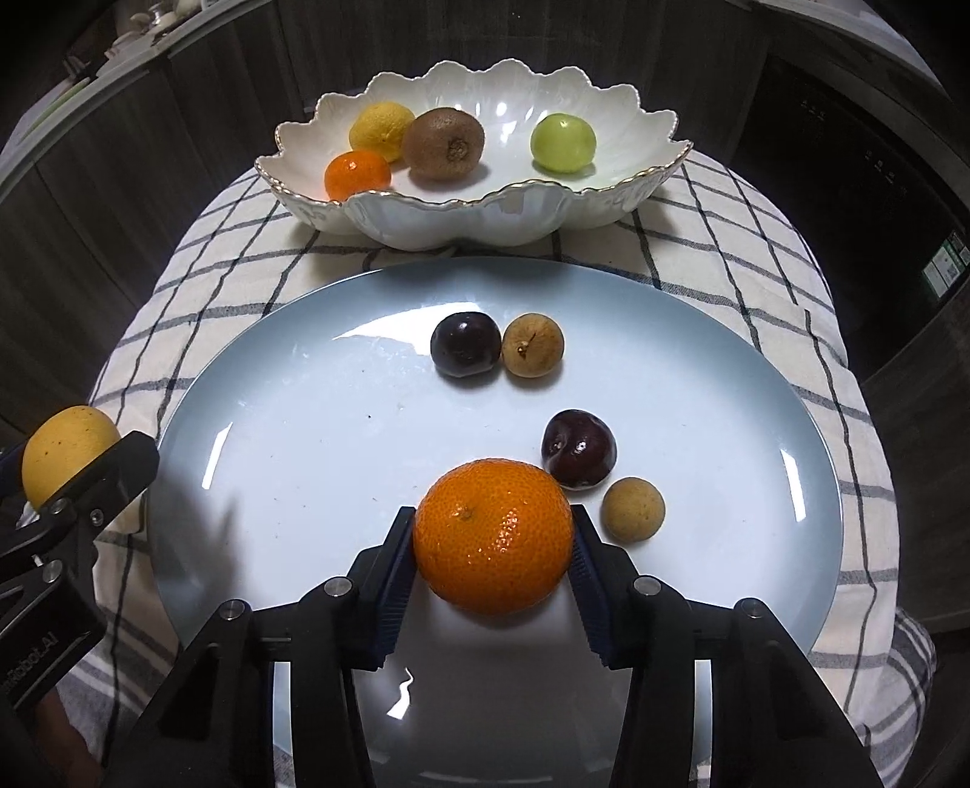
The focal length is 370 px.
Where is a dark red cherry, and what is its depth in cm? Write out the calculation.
Position in the image: (578, 448)
Edge pixels: (549, 421), (605, 477)
Span in pixels = √((605 - 549)² + (477 - 421)²) = 79 px
Real span ≈ 2.8 cm
Distance from the camera = focal length × real span / span in pixels = 370 × 2.8 / 79 = 13.1 cm
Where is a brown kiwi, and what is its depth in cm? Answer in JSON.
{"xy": [444, 145], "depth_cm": 19.3}
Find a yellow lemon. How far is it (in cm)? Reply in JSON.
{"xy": [381, 130], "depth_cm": 20.7}
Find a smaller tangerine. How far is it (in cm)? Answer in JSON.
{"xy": [358, 176], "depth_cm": 19.2}
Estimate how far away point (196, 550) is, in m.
0.120
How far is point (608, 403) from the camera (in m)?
0.158
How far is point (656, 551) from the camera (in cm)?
13.0
